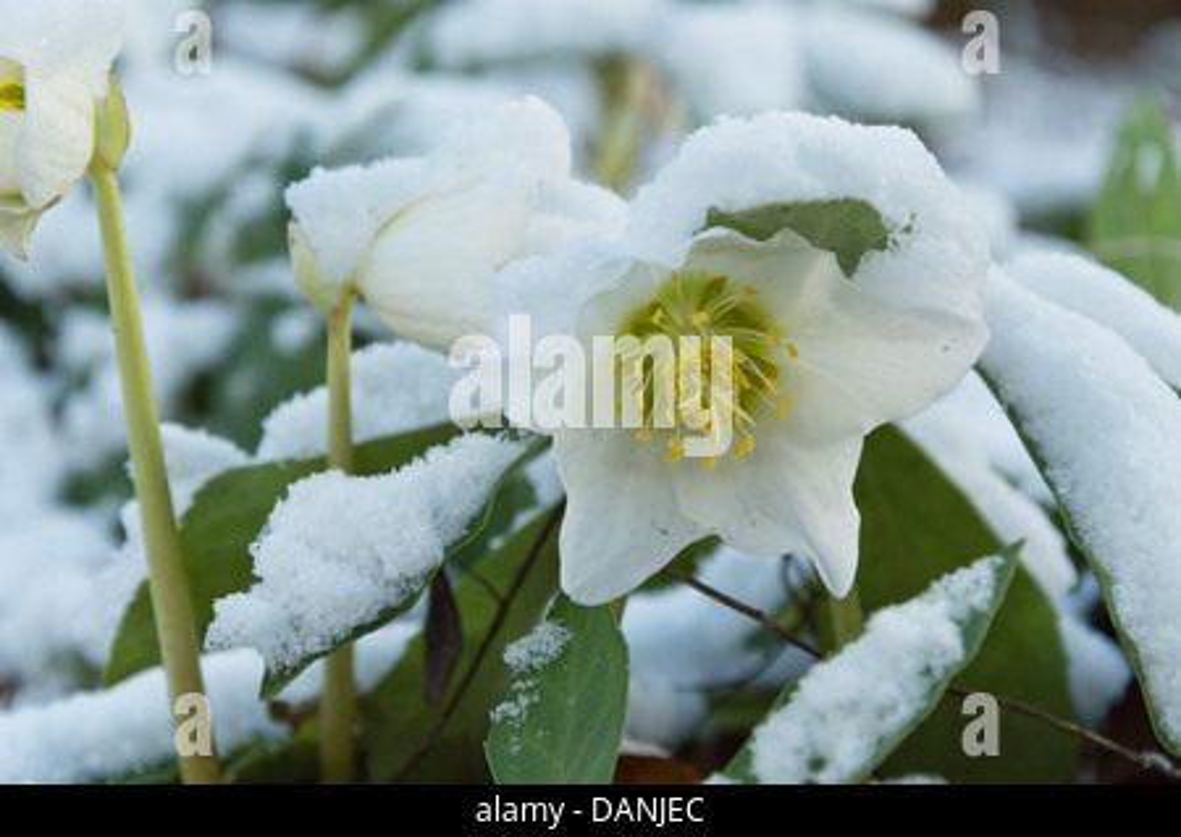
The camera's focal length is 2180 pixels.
[INFO] the yellow stamen cluster grasp width: 3 centimetres
[INFO] real length of the white hellebore flower at (772,352): 8 centimetres
[INFO] the flower stalk at (145,442) z distance from camera: 32 centimetres
